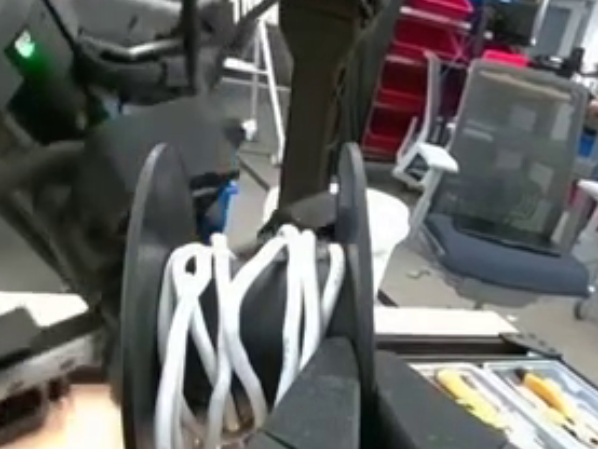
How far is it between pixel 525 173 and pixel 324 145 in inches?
87.22

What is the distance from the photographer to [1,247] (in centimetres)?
257.4

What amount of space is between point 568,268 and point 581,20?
3.784m

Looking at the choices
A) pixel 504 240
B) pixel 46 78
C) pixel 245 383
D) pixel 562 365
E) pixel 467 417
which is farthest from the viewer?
pixel 504 240

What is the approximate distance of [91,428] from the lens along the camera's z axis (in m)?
0.578

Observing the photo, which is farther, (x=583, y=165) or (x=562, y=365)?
(x=583, y=165)

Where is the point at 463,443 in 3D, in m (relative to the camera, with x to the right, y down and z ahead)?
(0.017, 0.022, 0.071)

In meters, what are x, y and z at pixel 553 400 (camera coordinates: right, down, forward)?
(0.279, 0.194, 0.758)

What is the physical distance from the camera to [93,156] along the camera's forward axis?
0.288m

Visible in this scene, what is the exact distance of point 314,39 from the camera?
0.573 m

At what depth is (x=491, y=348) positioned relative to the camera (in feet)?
2.865

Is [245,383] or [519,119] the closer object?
[245,383]

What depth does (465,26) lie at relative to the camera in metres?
4.857

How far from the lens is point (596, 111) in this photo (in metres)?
3.399

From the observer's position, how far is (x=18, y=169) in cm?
29.1

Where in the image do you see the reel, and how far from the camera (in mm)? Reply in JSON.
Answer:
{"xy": [227, 357], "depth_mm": 116}

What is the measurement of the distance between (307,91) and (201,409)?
495 millimetres

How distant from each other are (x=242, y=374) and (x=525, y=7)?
5.129m
